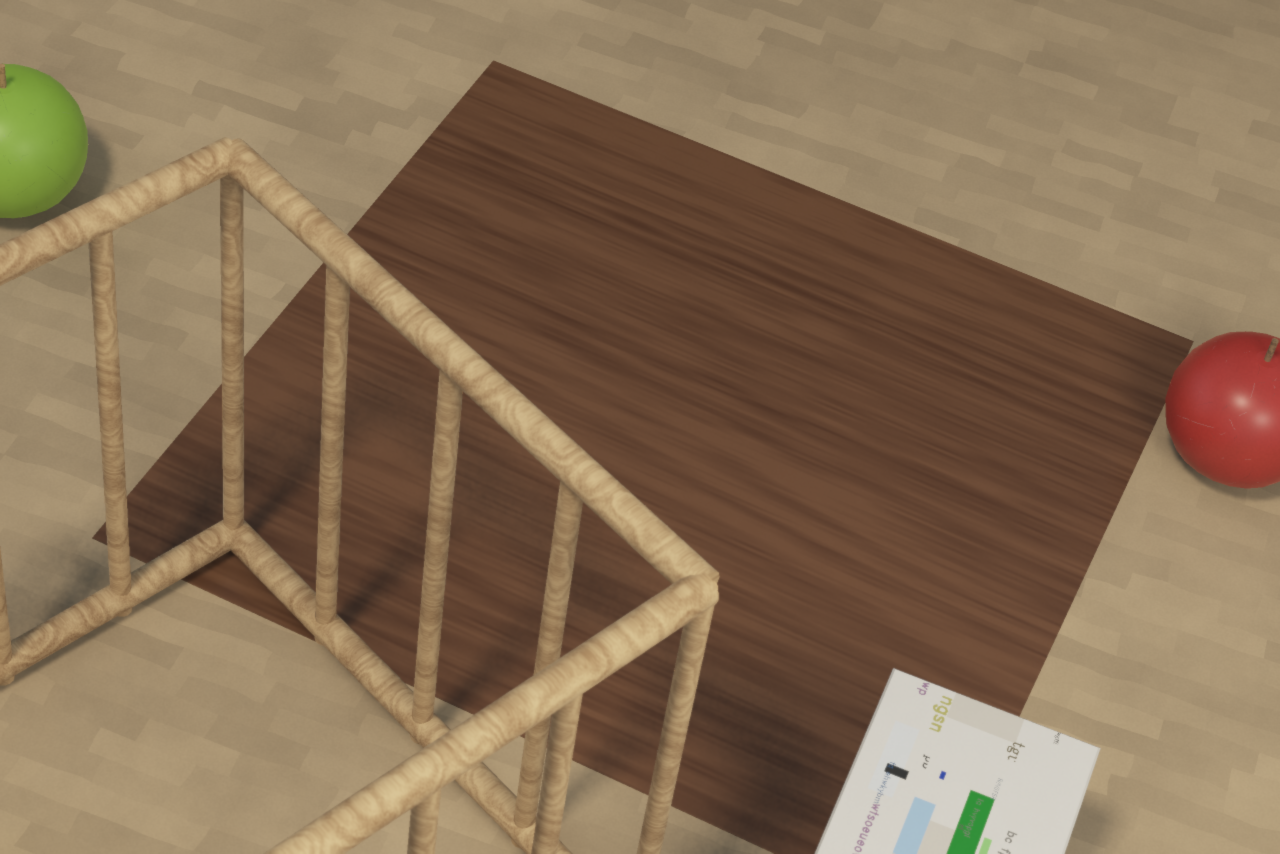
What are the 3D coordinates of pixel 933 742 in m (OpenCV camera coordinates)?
(0.091, 0.098, 0.801)

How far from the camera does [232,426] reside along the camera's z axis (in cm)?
86.1

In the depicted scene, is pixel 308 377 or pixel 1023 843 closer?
pixel 1023 843

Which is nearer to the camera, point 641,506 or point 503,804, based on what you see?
point 641,506

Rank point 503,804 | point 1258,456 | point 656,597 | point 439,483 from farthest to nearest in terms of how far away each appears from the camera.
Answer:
point 1258,456 > point 503,804 > point 439,483 > point 656,597

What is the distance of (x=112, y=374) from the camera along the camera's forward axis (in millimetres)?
797

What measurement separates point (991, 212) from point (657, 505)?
22.3cm

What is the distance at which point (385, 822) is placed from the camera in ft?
2.049

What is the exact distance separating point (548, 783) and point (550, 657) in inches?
3.11

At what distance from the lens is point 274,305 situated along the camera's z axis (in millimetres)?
993

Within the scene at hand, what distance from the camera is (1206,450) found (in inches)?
37.72

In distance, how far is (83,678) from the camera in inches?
34.16

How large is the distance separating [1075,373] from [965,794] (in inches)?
10.75

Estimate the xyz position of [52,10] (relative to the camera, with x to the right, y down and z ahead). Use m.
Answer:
(-0.248, -0.176, 1.093)

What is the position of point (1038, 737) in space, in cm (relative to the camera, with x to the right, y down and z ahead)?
(12.4, 9.7, 80.7)

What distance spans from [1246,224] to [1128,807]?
0.311 metres

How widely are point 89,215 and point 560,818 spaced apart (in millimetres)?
220

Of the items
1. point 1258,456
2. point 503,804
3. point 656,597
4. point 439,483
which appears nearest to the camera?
point 656,597

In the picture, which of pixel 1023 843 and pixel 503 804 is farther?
pixel 503 804

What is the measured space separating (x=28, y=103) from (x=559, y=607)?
353 mm

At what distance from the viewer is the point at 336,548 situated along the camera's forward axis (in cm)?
85.1

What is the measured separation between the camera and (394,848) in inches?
32.95

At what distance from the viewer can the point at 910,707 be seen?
2.656 feet
